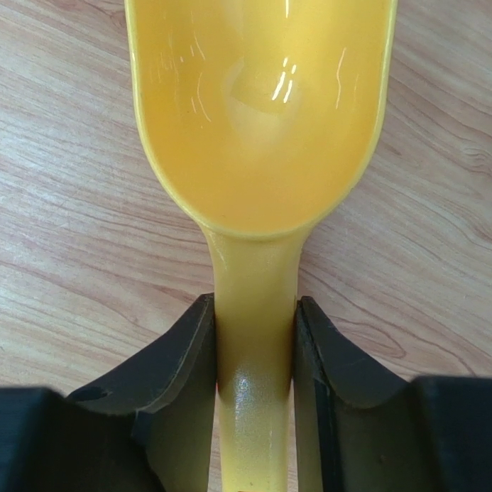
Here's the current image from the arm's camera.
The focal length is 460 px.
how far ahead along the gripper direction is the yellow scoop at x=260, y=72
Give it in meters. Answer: About 0.029 m.
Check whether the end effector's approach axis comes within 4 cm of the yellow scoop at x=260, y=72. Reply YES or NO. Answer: NO.
